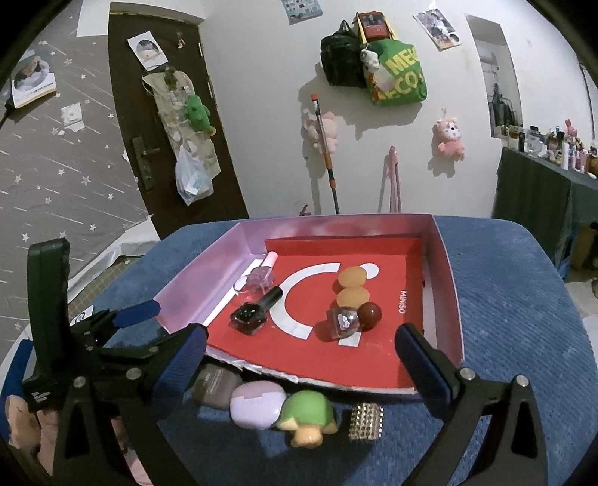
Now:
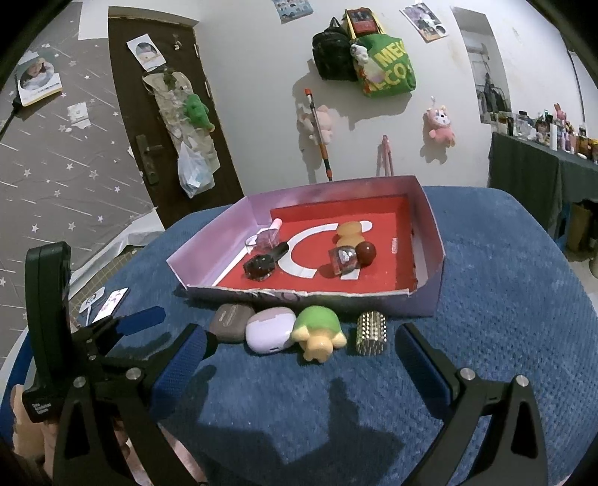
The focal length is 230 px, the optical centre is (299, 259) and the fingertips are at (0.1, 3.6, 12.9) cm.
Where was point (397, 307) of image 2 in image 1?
[398, 398]
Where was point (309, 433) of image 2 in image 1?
out of view
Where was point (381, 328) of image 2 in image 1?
[377, 424]
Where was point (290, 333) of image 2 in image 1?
[277, 417]
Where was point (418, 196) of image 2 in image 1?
[433, 239]
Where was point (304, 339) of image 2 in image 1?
[292, 429]
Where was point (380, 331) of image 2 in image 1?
[375, 429]
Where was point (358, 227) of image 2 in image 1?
[362, 276]
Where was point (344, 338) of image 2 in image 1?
[336, 427]
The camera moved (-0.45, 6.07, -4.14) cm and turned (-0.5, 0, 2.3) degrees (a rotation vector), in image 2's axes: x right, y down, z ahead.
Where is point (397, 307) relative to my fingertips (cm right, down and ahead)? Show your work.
In image 1: (398, 398)
Lens distortion: too large to triangulate
Depth: about 18.5 cm
Right of the camera: about 8.6 cm
Down from the camera: about 4.2 cm
From the fingertips = (right, down, depth) - fingertips = (8.6, 4.2, 18.5) - (0.1, 3.6, 12.9) = (8.5, 0.6, 5.6) cm
If I closed now, would that point be between the fingertips? no
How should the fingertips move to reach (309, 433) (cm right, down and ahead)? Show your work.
In image 1: out of view, so can't triangulate
Depth: about 13.1 cm
Right of the camera: about 0.7 cm
Down from the camera: about 12.6 cm
From the fingertips = (right, down, depth) - fingertips = (0.7, 12.6, 13.1) - (0.1, 3.6, 12.9) = (0.6, 9.0, 0.2) cm
If I closed now, would that point be between the fingertips? no
